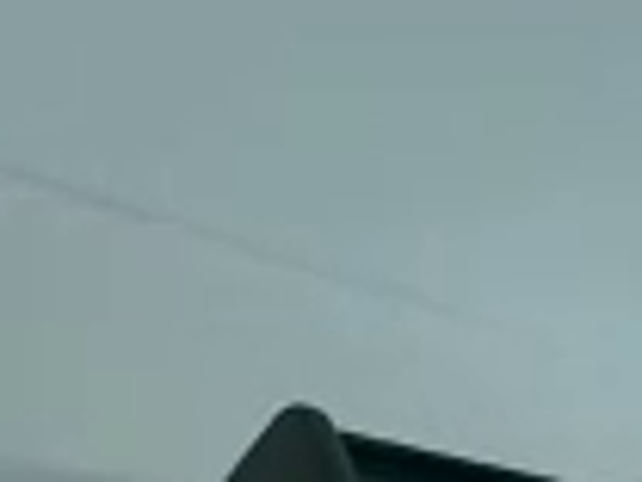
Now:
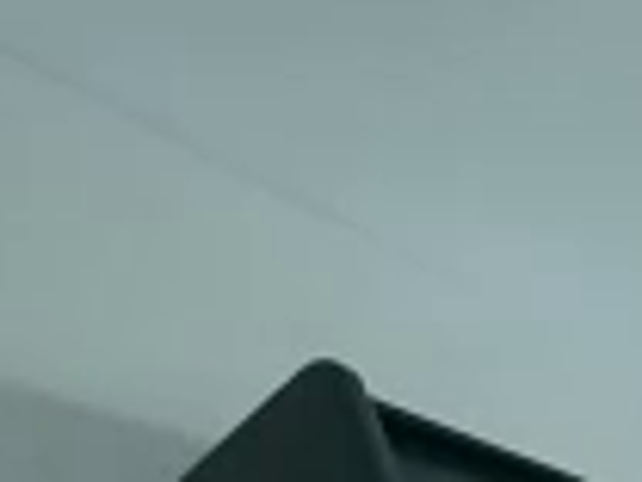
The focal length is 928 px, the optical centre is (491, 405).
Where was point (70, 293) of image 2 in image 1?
[87, 380]
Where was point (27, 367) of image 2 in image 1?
[53, 451]
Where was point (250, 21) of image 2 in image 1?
[223, 106]
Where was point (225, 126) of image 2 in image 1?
[219, 205]
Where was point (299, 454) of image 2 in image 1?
out of view
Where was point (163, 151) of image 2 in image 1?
[164, 237]
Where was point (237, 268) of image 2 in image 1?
[245, 335]
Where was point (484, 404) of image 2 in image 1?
[506, 428]
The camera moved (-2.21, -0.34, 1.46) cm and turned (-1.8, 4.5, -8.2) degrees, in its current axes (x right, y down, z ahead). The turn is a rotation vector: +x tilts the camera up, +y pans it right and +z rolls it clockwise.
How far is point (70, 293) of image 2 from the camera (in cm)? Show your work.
In image 1: (87, 380)
Lens distortion: too large to triangulate
Depth by eye ≈ 21.8 cm
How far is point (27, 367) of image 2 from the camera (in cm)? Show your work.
In image 1: (53, 451)
Lens distortion: too large to triangulate
Depth by eye ≈ 19.3 cm
